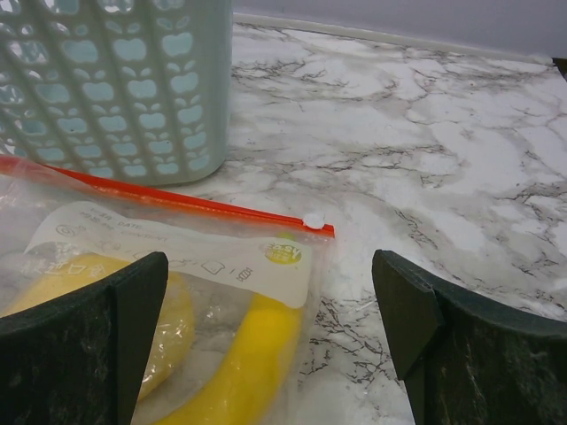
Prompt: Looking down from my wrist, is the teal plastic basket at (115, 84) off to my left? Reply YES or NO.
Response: YES

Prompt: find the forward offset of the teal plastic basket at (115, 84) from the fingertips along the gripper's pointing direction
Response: Around 87 millimeters

